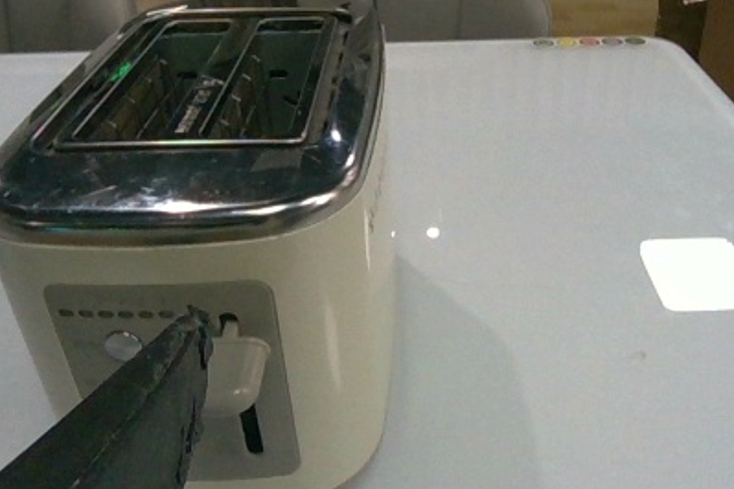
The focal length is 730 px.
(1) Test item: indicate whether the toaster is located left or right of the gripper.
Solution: left
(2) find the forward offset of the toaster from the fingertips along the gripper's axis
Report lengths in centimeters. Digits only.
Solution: 15.5
